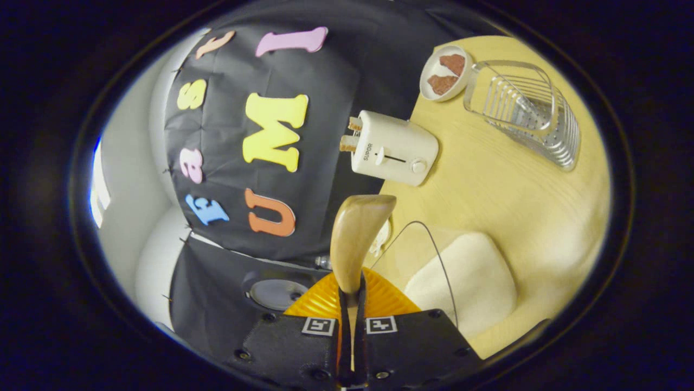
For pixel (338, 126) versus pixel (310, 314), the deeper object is pixel (338, 126).
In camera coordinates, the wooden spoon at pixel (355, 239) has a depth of 9 centimeters.
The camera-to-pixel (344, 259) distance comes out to 9 centimeters.
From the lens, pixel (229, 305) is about 79 centimeters away.
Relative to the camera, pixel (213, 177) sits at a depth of 71 centimeters.
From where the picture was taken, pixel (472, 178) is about 23 centimeters away.
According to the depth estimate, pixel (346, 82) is 48 centimeters from the camera.
